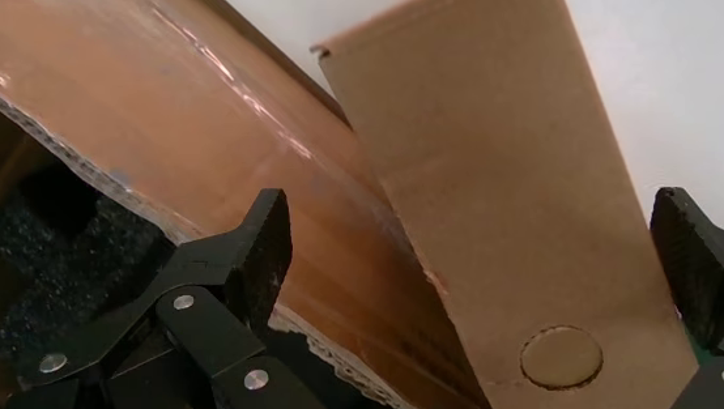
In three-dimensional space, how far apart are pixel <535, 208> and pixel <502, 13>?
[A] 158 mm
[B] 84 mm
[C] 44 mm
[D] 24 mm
C
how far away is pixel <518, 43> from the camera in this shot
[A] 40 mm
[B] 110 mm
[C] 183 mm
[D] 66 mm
B
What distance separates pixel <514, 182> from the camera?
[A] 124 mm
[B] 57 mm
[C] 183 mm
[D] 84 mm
A
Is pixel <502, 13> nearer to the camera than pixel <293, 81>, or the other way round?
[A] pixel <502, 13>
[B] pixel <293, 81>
A
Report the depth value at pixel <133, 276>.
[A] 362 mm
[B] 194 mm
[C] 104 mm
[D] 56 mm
A
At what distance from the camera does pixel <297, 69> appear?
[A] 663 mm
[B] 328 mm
B
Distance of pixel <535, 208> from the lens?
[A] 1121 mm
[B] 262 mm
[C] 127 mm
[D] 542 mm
C
